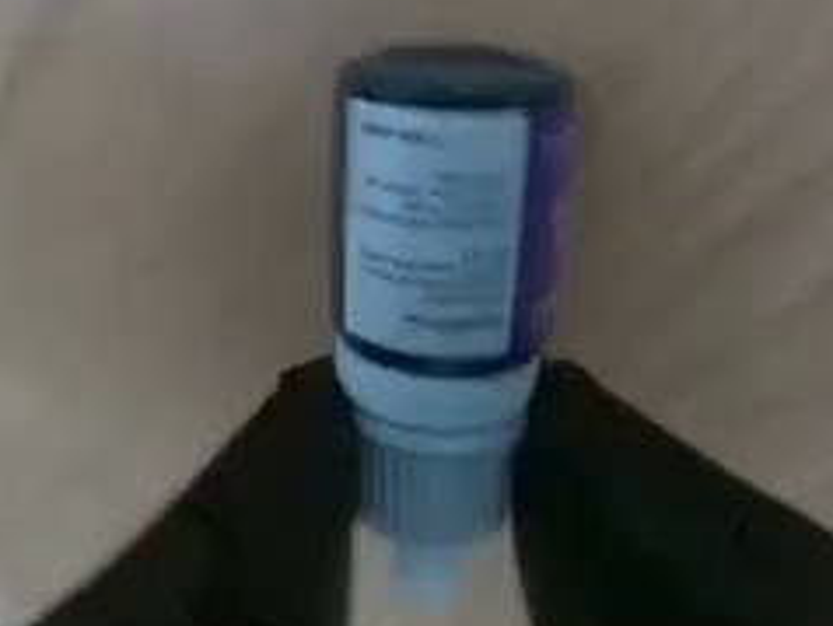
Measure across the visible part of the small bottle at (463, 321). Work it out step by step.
Physical span ≈ 1.7 cm
Endpoints: (336, 319), (550, 323)
Apparent span = sqrt((550 - 336)^2 + (323 - 319)^2) = 214 px
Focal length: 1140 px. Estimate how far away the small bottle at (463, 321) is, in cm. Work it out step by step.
Distance from the camera = focal length * physical span / apparent span = 1140 * 1.7 / 214 = 9.1 cm
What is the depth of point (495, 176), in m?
0.09
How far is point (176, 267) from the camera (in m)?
0.11
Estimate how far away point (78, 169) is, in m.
0.11
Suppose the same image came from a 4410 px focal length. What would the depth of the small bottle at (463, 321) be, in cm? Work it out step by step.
Distance from the camera = focal length * physical span / apparent span = 4410 * 1.7 / 214 = 35.0 cm
